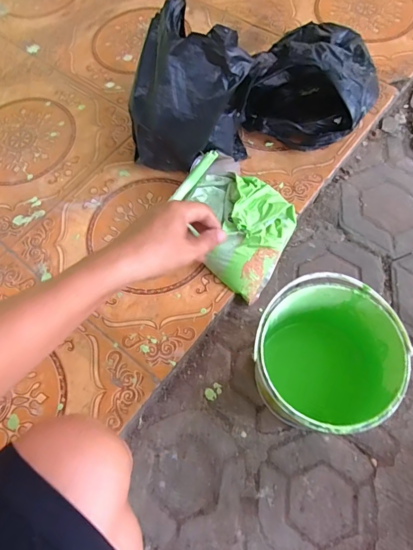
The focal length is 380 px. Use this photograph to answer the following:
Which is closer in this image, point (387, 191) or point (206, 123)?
point (206, 123)

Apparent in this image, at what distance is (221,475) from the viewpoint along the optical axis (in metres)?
0.58

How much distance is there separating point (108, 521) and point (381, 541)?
1.495 ft

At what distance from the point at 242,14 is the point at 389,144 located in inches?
19.66

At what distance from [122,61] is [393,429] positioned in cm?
96.7

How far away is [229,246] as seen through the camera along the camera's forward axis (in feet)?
2.16

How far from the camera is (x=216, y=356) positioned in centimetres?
65.0

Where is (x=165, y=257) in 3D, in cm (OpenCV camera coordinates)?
(-3.9, -1.6, 36.3)

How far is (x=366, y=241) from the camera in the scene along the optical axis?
713mm

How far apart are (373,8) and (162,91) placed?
0.68 metres

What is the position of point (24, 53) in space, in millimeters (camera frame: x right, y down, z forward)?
(-455, -552, 949)

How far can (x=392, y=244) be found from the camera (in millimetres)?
711

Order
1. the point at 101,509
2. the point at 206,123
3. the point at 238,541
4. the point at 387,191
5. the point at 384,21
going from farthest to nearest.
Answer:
the point at 384,21
the point at 387,191
the point at 206,123
the point at 238,541
the point at 101,509

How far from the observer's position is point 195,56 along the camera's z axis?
0.60 meters

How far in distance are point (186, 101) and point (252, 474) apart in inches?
23.77

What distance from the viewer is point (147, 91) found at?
0.65 metres

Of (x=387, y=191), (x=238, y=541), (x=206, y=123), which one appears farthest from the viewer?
(x=387, y=191)

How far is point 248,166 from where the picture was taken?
0.77m

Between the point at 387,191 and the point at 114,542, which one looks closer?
the point at 114,542

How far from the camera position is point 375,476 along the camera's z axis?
22.52 inches

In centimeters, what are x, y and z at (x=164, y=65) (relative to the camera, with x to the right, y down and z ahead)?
(-6.7, -33.7, 61.2)

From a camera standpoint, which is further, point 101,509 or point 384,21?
point 384,21

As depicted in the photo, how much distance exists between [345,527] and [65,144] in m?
0.87
